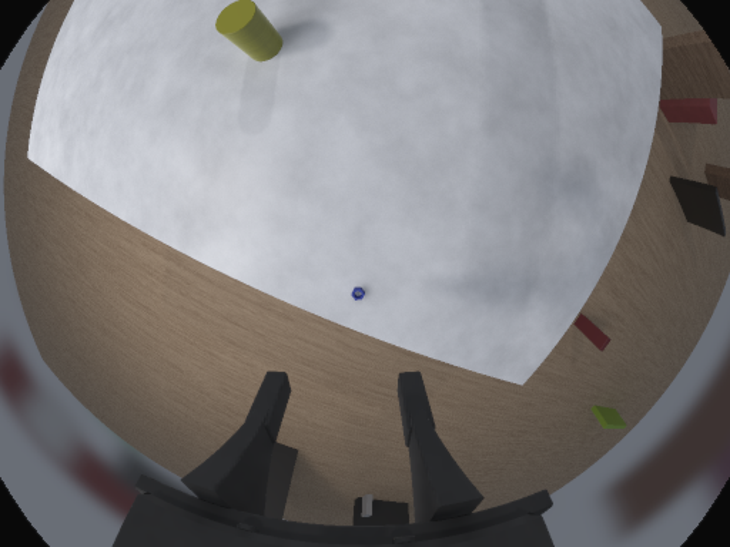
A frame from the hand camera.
Question: Please report how much more distance separates the camera from the spot at pixel column 301, row 426 than from the cylinder seen at column 250, row 30.
Options: 79.2 cm | 199.8 cm | 125.8 cm
Answer: 125.8 cm

Question: Please report how much more distance separates the camera from the spot at pixel column 285, row 423 than from the spot at pixel column 465, row 306.
Options: 240.2 cm | 113.9 cm
Answer: 113.9 cm

Question: Please report how much more distance separates the camera from the spot at pixel column 622, row 379 than from the nut seen at column 357, row 297.
Options: 70.3 cm | 102.8 cm | 150.4 cm
Answer: 102.8 cm

Question: Please report how much more distance separates the camera from the spot at pixel column 119, row 301 than from the spot at pixel column 321, row 314.
Options: 86.9 cm | 41.2 cm
Answer: 86.9 cm

Question: What is the true 3D distance from the nut seen at column 357, row 297 to the spot at pixel column 321, row 314?
Options: 3.7 cm | 1.7 cm
Answer: 3.7 cm

Question: Please tell me the depth of the spot at pixel column 446, row 177 as seen from the camera.
Options: 17.8 cm | 4.5 cm | 7.1 cm | 11.3 cm
Answer: 17.8 cm

